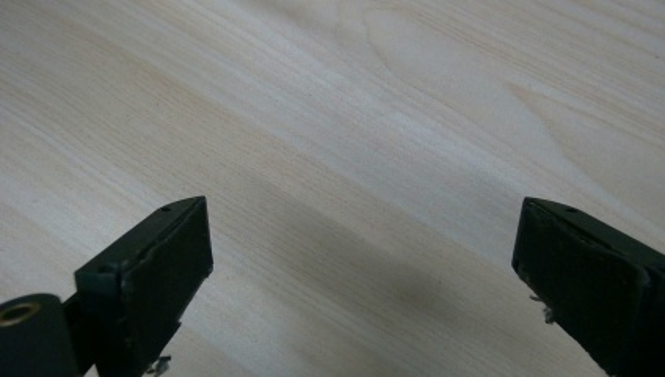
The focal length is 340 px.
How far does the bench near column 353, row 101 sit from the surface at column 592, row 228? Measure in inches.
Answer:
3.9
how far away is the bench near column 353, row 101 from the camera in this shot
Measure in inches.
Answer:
5.7
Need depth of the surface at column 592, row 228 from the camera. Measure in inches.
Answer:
2.8
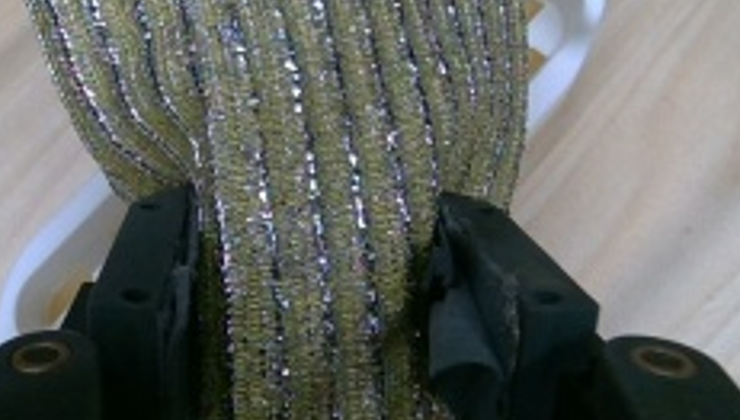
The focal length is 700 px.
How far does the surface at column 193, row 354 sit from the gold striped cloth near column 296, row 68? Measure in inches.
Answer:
1.6
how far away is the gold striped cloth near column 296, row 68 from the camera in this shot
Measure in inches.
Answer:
3.6
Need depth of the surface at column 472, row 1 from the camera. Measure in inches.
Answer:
4.4
